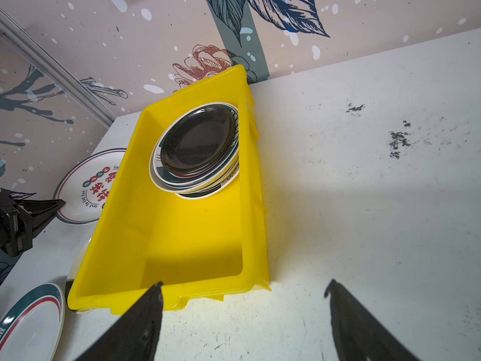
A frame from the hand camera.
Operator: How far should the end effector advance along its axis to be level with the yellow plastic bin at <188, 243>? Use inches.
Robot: Around 7.6 inches to go.
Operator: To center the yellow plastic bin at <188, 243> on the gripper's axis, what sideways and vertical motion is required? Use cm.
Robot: Move 9.3 centimetres to the left and 15.4 centimetres down.
